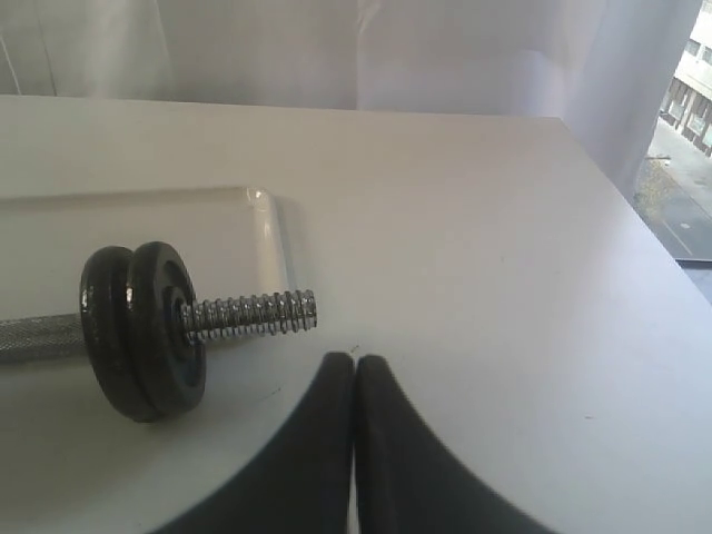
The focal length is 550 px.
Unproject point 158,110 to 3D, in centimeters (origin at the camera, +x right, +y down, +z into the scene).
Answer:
(-24.4, -16.5, 68.9)

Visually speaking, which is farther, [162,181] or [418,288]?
[162,181]

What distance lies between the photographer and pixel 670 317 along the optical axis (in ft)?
1.317

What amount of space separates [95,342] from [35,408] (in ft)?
0.391

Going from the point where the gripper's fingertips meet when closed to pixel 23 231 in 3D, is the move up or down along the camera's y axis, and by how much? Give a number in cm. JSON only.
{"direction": "up", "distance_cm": 4.1}

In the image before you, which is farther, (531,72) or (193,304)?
(531,72)

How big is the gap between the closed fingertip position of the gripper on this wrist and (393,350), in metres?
0.248

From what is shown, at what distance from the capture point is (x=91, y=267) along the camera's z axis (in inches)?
9.89

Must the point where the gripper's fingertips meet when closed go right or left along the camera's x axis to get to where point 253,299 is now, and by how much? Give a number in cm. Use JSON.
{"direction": "left", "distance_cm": 5.4}

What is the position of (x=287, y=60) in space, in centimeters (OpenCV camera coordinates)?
(-8.3, -22.7, 68.6)

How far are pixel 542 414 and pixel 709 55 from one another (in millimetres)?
2317

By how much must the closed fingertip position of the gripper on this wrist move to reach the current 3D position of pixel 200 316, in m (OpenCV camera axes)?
(-0.078, 0.006, 0.160)

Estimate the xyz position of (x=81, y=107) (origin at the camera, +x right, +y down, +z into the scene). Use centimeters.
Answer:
(-33.8, -16.8, 68.6)

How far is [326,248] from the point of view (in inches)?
18.04

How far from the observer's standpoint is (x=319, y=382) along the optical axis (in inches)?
3.90

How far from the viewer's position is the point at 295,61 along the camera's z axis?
686mm

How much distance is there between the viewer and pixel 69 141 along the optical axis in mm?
605

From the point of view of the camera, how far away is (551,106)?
724 mm

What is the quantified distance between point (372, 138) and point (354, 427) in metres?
0.575

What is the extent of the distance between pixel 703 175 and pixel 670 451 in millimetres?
2411

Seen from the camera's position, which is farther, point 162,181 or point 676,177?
point 676,177

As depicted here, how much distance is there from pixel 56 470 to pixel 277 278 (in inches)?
7.32

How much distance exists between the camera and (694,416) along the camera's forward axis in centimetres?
32.8

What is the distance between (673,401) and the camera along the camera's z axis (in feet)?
1.107

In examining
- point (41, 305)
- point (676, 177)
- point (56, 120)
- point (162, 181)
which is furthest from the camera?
point (676, 177)

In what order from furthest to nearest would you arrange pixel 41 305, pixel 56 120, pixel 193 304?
pixel 56 120 > pixel 41 305 > pixel 193 304

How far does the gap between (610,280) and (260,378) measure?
282mm
